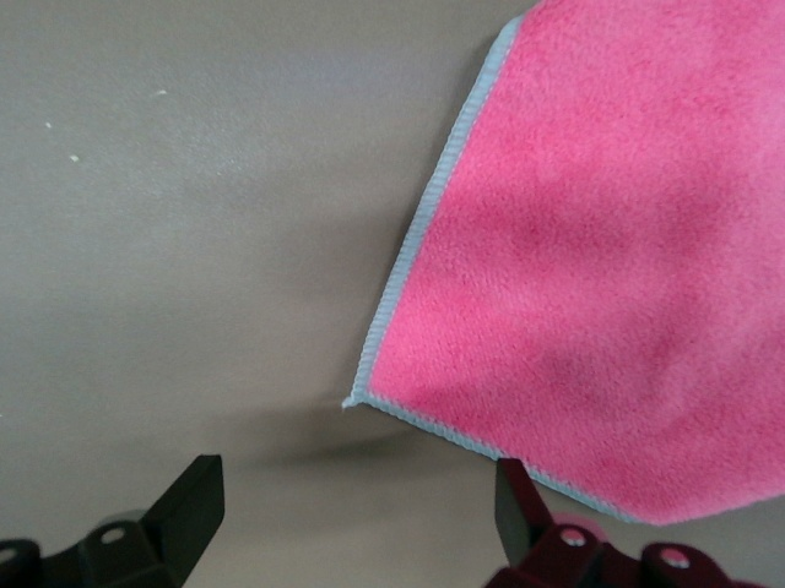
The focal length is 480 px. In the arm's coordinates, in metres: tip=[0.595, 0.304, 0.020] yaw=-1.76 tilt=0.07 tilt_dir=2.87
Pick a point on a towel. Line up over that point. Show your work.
Towel: pixel (579, 324)
Spot straight below the gripper: (367, 435)
Error right in the image ~ 0.080 m
Error up in the image ~ 0.045 m
Image right, in the arm's axes = (cos(yaw), sin(yaw)) = (cos(-1.76), sin(-1.76)) = (-0.188, -0.982)
Image up, in the arm's axes = (-sin(yaw), cos(yaw)) = (0.982, -0.188)
Move = error right * image right + error up * image up = 0.080 * (-0.188, -0.982) + 0.045 * (0.982, -0.188) = (0.029, -0.087) m
Goal = tip + move = (0.595, 0.304) + (0.029, -0.087) = (0.624, 0.217) m
Distance to move = sqrt(0.029**2 + (-0.087)**2) = 0.092 m
Lined up to begin with (within 0.02 m)? 0.092 >= 0.02, so no
